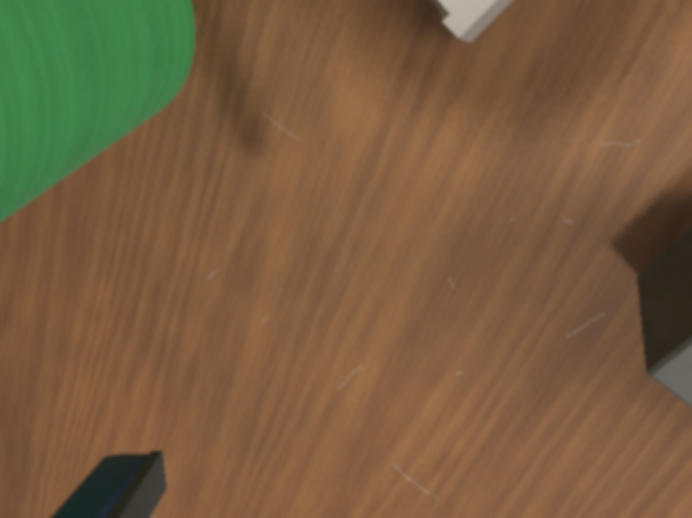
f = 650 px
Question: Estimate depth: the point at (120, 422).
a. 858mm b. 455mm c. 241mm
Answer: c

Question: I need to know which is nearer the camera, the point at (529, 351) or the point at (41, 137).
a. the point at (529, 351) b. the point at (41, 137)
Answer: b

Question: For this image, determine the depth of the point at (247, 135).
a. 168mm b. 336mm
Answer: a

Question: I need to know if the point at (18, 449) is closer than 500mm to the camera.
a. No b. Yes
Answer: b

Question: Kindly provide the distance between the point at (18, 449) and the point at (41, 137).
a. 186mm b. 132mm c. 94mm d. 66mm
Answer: a

